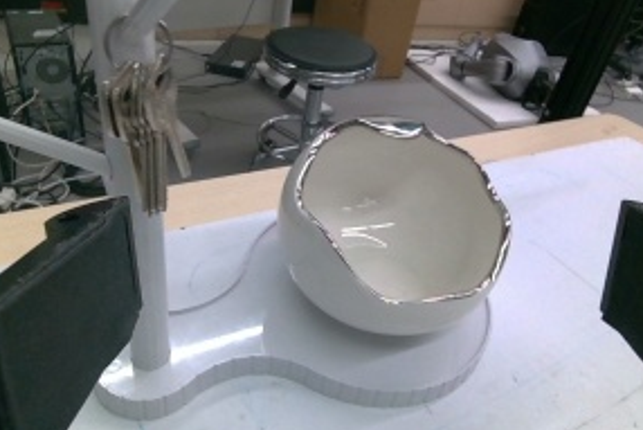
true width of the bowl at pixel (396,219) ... 4.9 inches
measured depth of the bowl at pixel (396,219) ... 13.4 inches
